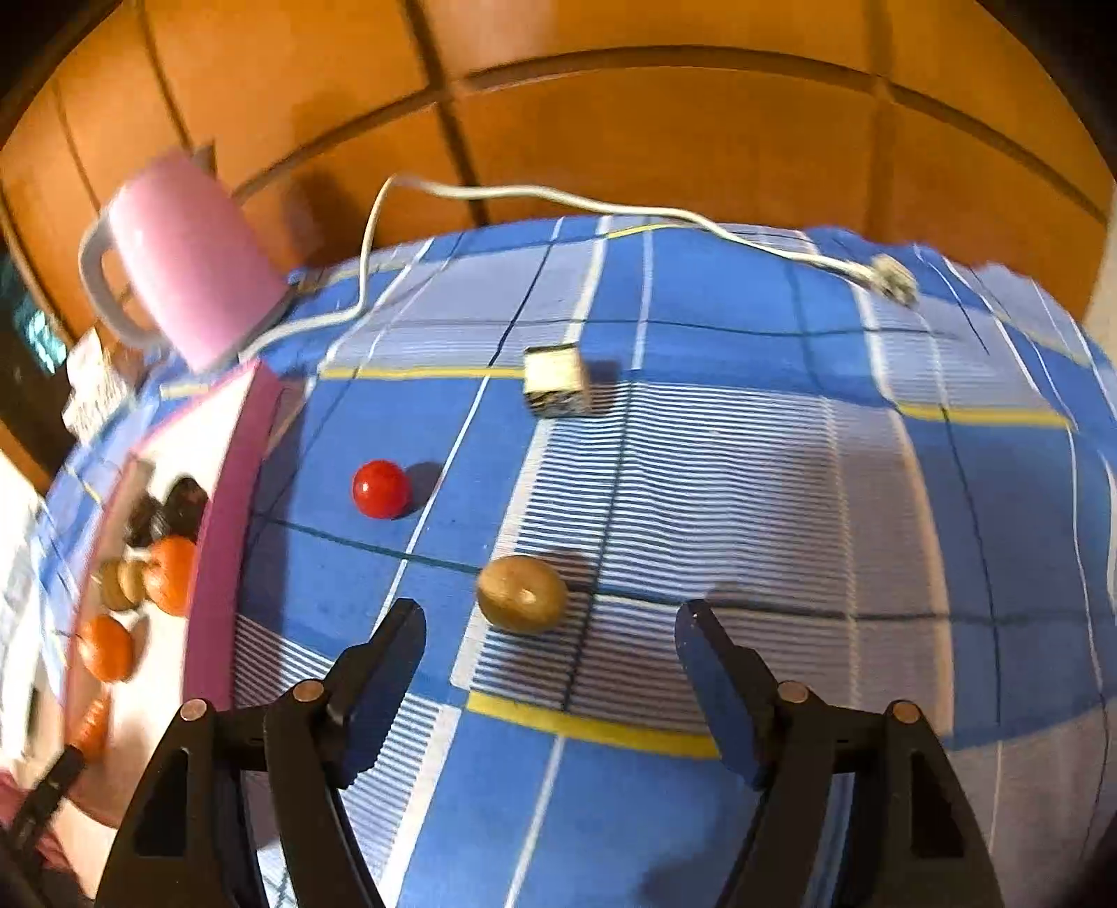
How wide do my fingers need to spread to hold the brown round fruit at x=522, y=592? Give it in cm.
2.9 centimeters.
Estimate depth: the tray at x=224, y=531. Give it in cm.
16.6 centimeters.
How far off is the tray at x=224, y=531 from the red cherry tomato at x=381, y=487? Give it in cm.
9.3 centimeters.
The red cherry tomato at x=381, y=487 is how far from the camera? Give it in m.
0.168 meters.
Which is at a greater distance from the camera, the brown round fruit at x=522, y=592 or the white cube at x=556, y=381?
The white cube.
